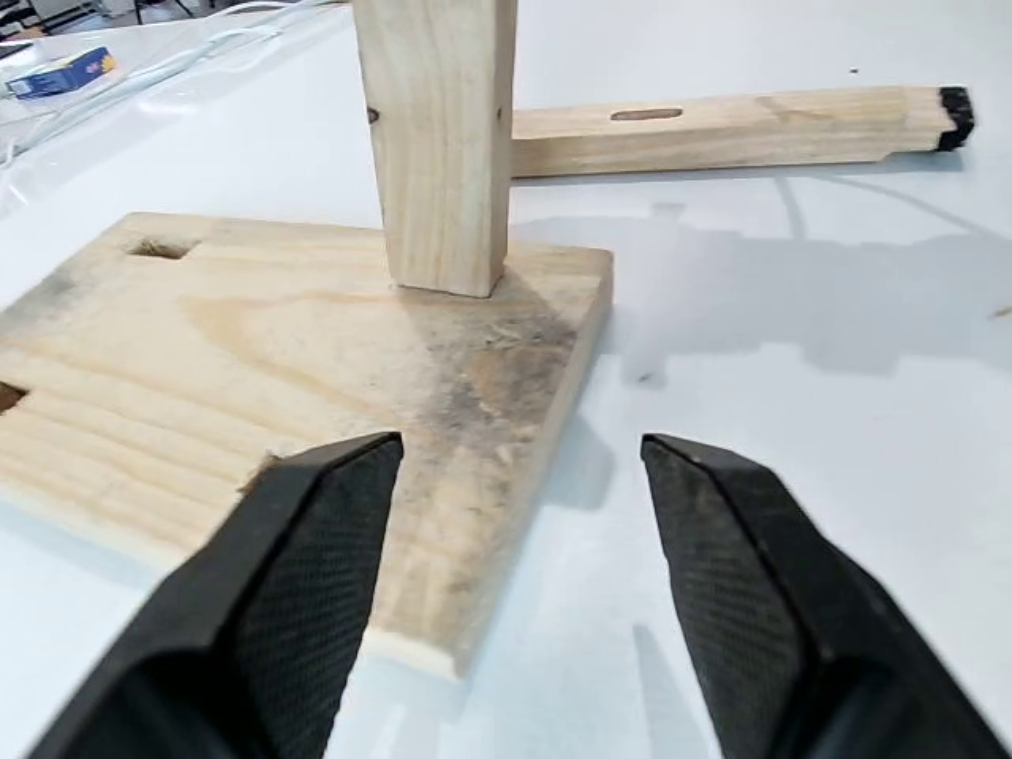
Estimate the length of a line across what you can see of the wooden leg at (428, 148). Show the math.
True span: about 4.3 cm
Endpoints: (373, 148), (509, 148)
Span in pixels = 509 - 373 = 136 px
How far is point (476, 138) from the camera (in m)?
0.142
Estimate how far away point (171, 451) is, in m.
0.139
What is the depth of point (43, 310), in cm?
19.4
